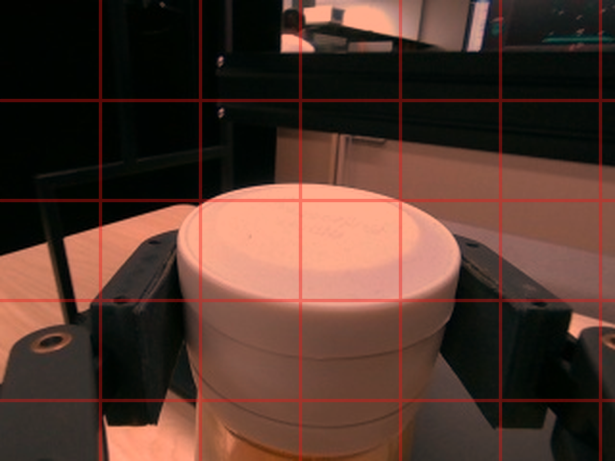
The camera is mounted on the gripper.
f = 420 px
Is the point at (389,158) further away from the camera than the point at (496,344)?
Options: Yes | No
Yes
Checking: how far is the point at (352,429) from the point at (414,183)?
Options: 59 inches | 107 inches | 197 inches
59 inches
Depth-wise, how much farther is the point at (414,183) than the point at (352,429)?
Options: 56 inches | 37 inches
56 inches
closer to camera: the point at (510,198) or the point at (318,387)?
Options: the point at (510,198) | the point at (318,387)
the point at (318,387)
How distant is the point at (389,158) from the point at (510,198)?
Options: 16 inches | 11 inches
16 inches
